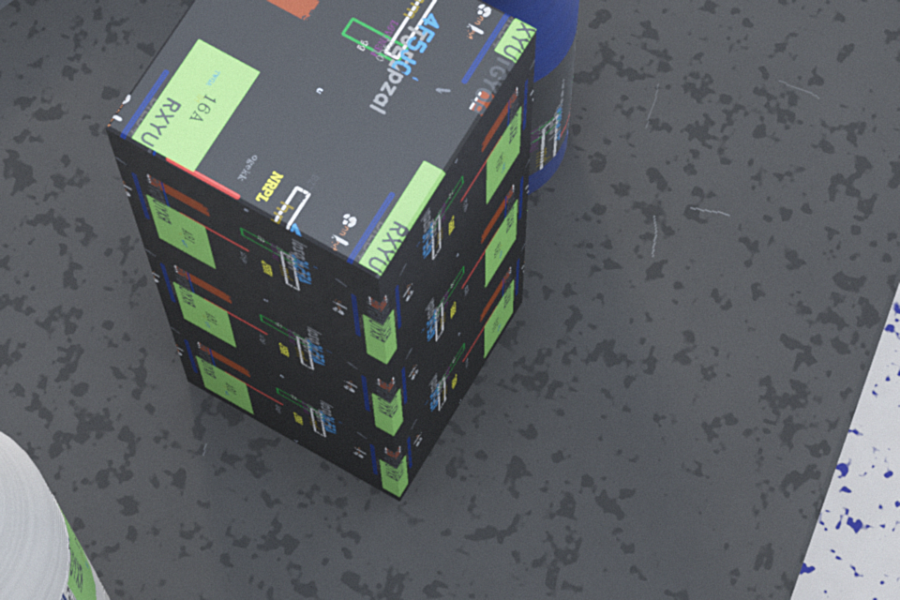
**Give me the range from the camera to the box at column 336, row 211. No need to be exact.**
Depth: 59 cm.

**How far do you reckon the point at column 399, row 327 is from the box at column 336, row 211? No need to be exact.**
Close to 5 cm.

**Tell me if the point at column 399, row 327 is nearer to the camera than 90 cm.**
Yes.

